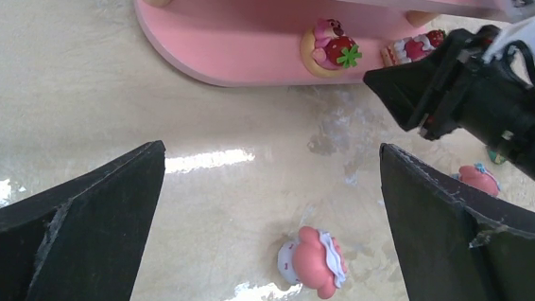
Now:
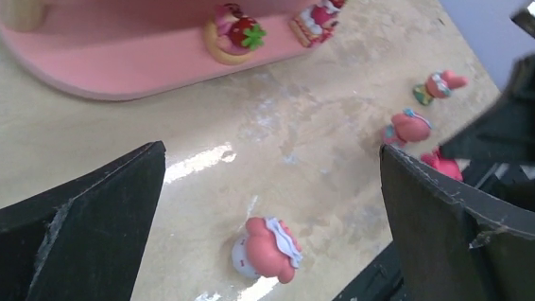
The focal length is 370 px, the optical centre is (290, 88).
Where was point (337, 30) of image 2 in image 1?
hidden
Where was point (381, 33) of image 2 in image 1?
hidden
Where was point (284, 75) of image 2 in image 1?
[364, 98]
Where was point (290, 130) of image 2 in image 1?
[357, 152]
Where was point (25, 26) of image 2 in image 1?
[158, 1]
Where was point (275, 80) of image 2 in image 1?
[353, 101]
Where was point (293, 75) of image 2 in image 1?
[372, 100]
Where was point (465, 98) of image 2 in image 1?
out of view
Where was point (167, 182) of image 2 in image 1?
[235, 170]
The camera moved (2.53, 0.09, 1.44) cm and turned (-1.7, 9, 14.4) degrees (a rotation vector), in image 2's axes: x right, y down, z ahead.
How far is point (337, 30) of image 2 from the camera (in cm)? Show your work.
In image 1: hidden, so can't triangulate
Depth ≈ 56.0 cm
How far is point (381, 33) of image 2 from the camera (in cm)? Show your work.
In image 1: hidden, so can't triangulate
Depth ≈ 62.1 cm
